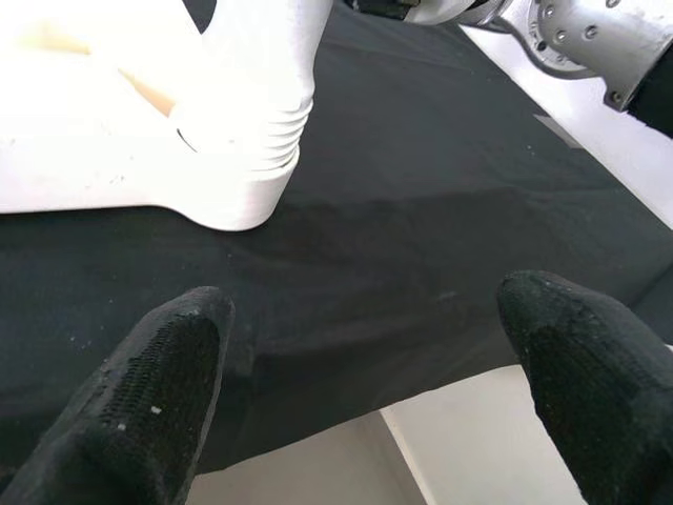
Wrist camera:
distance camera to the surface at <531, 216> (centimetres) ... 36.7
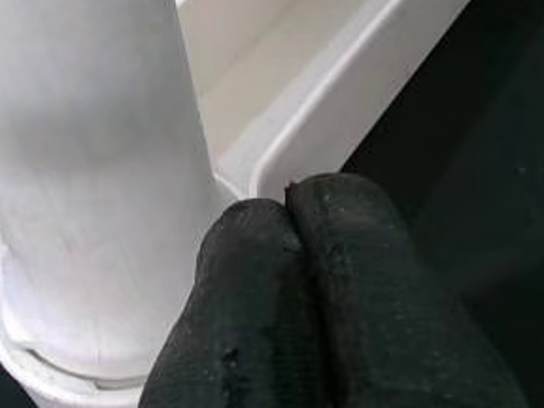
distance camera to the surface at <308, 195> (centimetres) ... 9.1
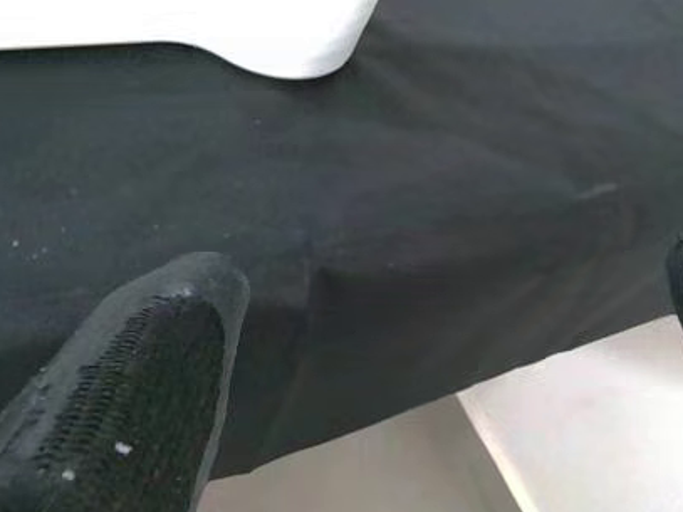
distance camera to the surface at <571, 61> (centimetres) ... 35.7
